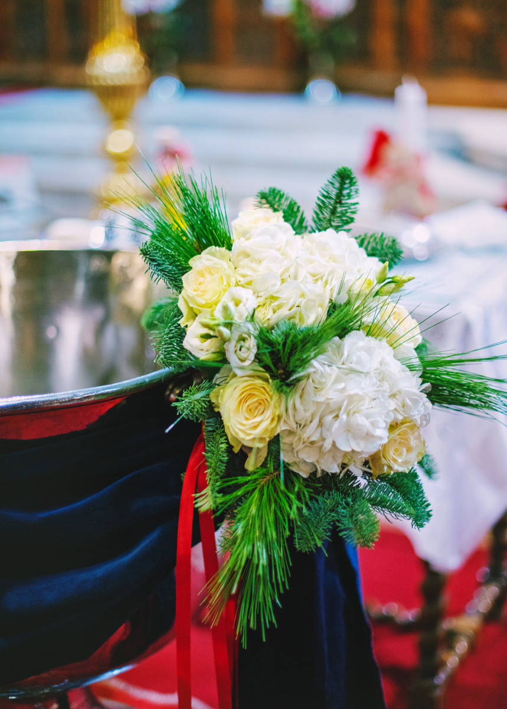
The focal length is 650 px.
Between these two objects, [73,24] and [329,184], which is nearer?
[329,184]

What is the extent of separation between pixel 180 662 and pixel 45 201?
482 centimetres

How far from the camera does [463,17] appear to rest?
5766 millimetres

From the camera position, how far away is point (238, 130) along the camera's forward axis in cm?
543

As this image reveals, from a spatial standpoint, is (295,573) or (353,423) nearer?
(353,423)

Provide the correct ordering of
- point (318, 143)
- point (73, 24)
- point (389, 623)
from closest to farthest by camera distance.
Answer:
point (389, 623)
point (318, 143)
point (73, 24)

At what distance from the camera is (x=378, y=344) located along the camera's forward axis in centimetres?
57

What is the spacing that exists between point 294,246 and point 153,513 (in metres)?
0.30

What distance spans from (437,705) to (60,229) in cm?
125

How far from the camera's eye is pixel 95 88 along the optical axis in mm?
1854

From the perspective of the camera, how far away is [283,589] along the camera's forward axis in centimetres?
67

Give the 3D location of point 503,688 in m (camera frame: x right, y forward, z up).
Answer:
(0.54, 1.39, -0.71)

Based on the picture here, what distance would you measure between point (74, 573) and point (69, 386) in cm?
50

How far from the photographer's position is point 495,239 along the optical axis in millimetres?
1358

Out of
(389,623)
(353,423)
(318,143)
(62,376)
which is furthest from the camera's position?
(318,143)

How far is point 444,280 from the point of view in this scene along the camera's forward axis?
1.15 m

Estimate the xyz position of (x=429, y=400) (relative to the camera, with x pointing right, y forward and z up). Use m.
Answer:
(0.18, 0.65, -0.05)

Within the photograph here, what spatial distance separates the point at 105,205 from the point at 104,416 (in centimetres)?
21

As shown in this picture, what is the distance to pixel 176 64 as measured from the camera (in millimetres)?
6406

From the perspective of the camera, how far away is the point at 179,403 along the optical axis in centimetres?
58

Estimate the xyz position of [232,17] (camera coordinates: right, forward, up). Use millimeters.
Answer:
(-196, 6168, 3200)

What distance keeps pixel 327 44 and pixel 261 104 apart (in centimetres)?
83

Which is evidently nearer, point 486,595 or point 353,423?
point 353,423
